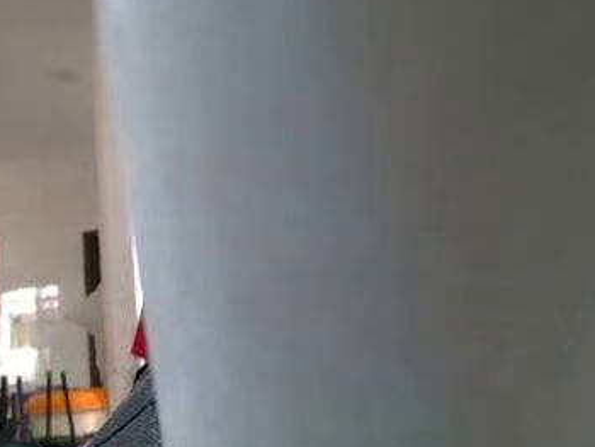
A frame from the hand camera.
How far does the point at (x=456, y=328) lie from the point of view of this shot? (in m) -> About 0.044 m from the camera.
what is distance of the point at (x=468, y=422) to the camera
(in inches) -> Close to 1.8 in.
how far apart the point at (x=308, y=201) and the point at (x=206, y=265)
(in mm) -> ~10 mm
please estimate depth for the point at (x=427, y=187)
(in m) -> Estimated at 0.041 m.
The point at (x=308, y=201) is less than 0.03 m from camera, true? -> no
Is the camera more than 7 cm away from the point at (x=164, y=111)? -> no
